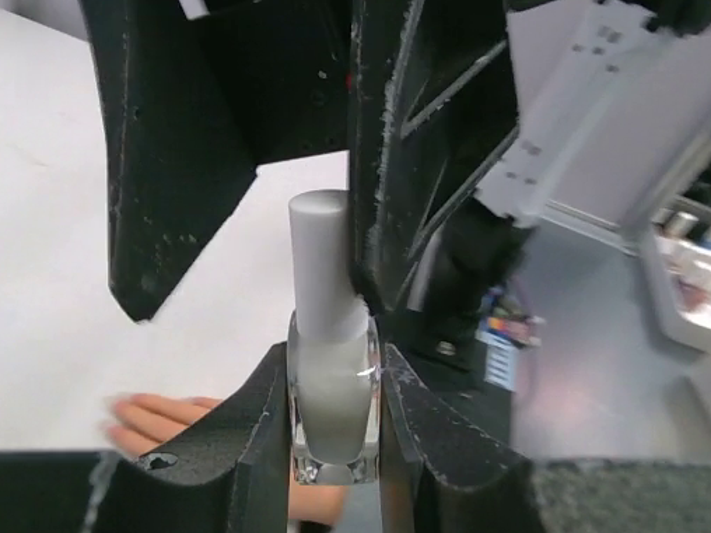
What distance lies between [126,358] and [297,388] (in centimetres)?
40.5

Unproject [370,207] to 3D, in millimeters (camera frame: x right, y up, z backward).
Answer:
(3, 11, -104)

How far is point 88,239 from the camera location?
56.3 cm

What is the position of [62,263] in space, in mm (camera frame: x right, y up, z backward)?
(-289, 3, -532)

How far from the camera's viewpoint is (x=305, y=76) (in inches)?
6.65

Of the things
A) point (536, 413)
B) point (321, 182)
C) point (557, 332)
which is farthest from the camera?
point (321, 182)

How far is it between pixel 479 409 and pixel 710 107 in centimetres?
51.8

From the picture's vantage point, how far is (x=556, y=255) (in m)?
0.773

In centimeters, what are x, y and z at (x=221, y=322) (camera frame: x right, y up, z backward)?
(-13.1, -5.5, -53.4)

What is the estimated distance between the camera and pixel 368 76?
0.108 meters

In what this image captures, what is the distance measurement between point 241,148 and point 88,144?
58.5 cm

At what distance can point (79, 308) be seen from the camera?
1.642ft

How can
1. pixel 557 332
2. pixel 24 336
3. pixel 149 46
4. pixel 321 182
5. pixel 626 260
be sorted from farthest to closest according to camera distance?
pixel 626 260 > pixel 321 182 > pixel 557 332 > pixel 24 336 > pixel 149 46

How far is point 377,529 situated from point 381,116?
345mm

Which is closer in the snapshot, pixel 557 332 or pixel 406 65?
pixel 406 65

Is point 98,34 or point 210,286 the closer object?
point 98,34

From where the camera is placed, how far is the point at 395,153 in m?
0.109

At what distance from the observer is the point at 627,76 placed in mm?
441

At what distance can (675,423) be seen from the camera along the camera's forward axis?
1.978 ft

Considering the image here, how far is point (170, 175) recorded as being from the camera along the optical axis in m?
0.144

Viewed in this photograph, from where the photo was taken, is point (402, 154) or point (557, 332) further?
point (557, 332)

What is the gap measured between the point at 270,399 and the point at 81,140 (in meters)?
0.679

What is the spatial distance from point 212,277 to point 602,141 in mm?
572
